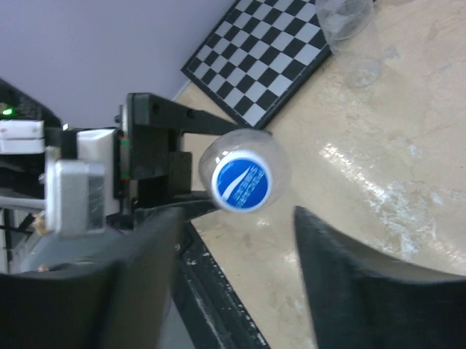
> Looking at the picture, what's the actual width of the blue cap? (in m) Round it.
Just about 0.03 m.
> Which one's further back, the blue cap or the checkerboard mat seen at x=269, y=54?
The checkerboard mat is further.
